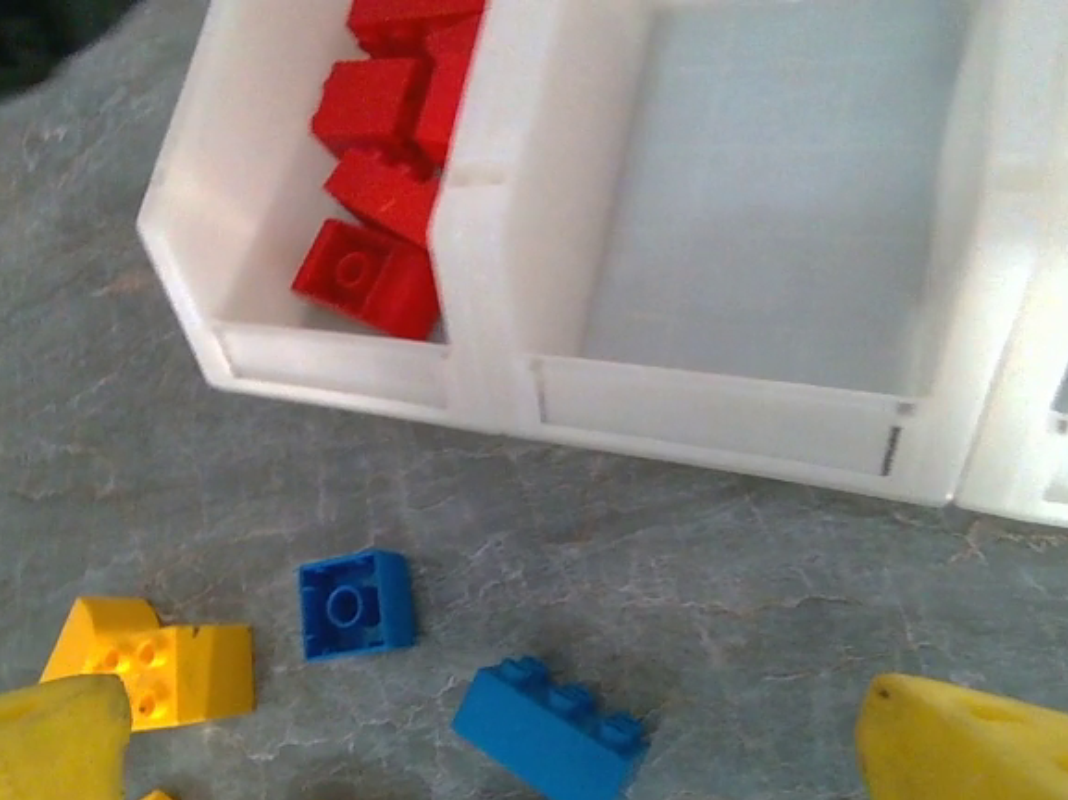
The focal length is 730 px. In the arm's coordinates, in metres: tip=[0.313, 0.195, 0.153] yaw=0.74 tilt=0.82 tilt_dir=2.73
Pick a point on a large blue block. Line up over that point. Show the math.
Large blue block: at (578, 754)
Going straight down, the gripper lands at: (677, 672)
Offset right in the picture ~ -0.021 m
Offset up in the picture ~ -0.020 m
Picture right, in the arm's axes = (cos(yaw), sin(yaw)) = (cos(0.74), sin(0.74)) = (0.738, 0.674)
Picture up, in the arm's axes = (-sin(yaw), cos(yaw)) = (-0.674, 0.738)
Move = offset right * picture right + offset up * picture up = -0.021 * (0.738, 0.674) + (-0.020) * (-0.674, 0.738) = (-0.002, -0.029) m
New position = tip + move = (0.313, 0.195) + (-0.002, -0.029) = (0.311, 0.166) m
Length of the move = sqrt((-0.002)**2 + (-0.029)**2) = 0.029 m
Lined up before moving (within 0.02 m)? 0.029 >= 0.02, so no
